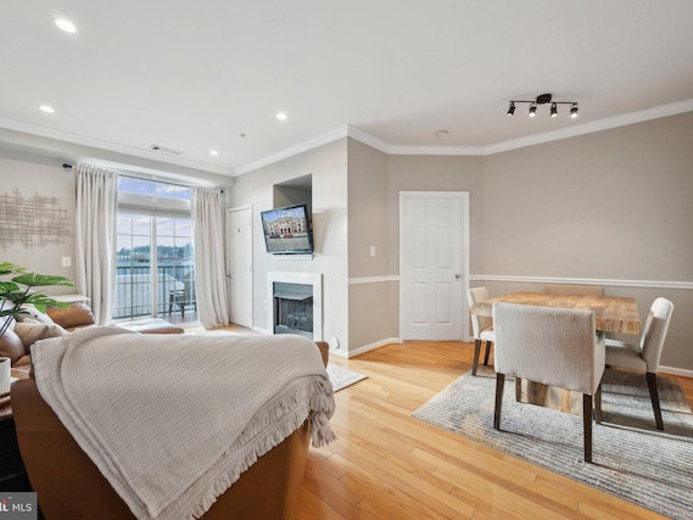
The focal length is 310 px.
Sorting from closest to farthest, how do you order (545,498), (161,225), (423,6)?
1. (545,498)
2. (423,6)
3. (161,225)

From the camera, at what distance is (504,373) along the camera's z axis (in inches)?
78.8

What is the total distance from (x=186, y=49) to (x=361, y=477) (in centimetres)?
294

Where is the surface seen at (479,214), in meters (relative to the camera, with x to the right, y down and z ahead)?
(1.76, -0.60, 4.14)

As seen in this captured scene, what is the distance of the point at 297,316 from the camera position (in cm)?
422

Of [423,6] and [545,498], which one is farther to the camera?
[423,6]

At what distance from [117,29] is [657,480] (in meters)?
4.02

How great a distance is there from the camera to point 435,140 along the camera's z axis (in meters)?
3.92

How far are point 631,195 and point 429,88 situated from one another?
241 cm

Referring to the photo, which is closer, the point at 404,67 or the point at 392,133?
the point at 404,67

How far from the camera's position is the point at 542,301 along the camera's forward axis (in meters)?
2.66

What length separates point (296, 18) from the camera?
6.31ft

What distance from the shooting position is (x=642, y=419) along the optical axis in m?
2.15

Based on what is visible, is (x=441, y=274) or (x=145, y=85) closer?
(x=145, y=85)

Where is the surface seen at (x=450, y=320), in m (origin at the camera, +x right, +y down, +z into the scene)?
(1.38, 0.81, 4.15)

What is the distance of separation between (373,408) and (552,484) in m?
1.15

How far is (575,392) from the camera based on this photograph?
1.86 m

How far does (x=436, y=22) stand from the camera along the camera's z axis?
1.96 meters

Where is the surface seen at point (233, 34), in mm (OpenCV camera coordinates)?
(-756, -1500, 2050)

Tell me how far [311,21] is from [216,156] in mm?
3033

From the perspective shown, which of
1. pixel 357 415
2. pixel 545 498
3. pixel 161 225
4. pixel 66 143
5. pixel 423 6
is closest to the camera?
pixel 545 498

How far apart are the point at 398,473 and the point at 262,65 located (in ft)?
9.47

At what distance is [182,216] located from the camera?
492 centimetres
